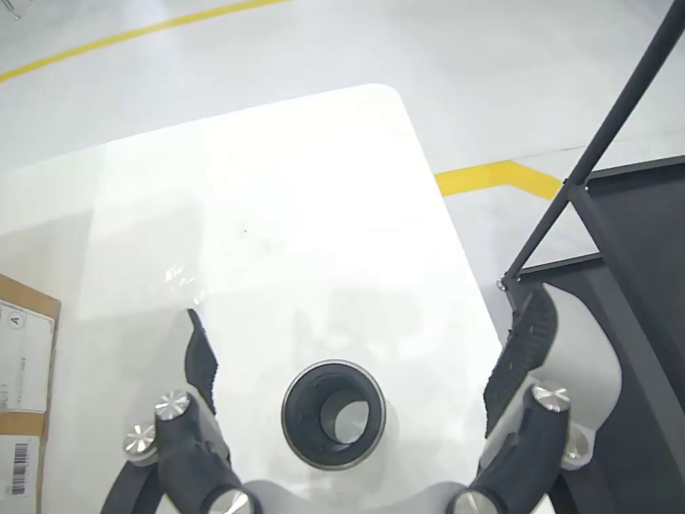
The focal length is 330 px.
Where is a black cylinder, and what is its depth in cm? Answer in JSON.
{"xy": [334, 415], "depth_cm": 21.0}
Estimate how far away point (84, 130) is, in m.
1.294
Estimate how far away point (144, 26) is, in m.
1.600
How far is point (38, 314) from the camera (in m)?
0.233
